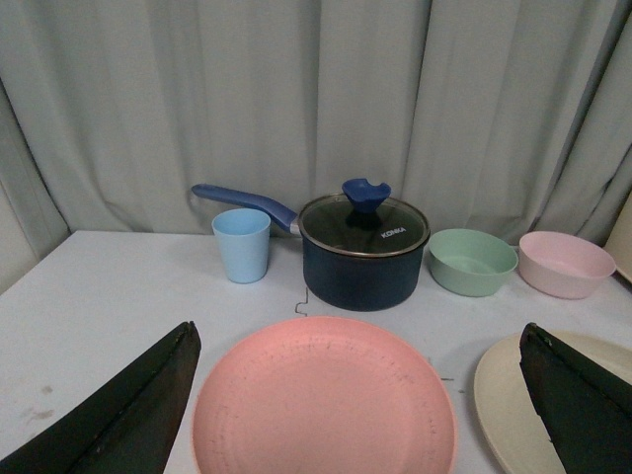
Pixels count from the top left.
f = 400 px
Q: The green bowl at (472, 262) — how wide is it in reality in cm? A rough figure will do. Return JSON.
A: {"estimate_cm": 12}
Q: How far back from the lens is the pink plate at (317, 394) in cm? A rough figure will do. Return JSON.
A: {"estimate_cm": 39}
